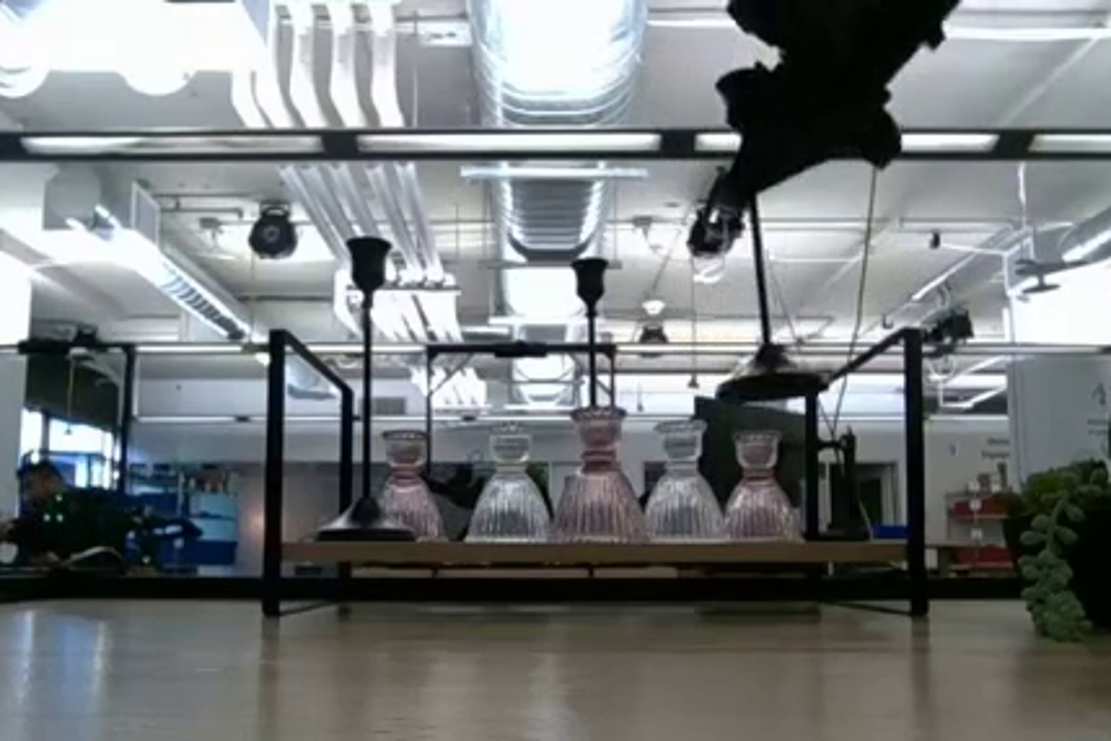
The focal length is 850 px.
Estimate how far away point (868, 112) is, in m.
0.550
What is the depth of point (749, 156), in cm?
52.7
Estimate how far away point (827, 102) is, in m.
0.490
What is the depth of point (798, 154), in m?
0.514
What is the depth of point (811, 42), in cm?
42.8
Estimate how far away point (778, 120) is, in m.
0.515
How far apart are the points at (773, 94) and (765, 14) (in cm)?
7.4
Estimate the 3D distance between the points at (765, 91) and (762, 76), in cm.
1.5
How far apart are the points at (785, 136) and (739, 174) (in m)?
0.038
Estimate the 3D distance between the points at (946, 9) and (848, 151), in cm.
8.8
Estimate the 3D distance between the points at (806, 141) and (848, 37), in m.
0.057
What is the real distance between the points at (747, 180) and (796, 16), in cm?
11.3
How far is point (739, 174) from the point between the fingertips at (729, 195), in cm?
1.7
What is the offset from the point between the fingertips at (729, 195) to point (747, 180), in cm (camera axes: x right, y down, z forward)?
0.7, -0.4, -1.7
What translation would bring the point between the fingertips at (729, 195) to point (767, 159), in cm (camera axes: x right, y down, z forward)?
1.7, -1.3, -3.0
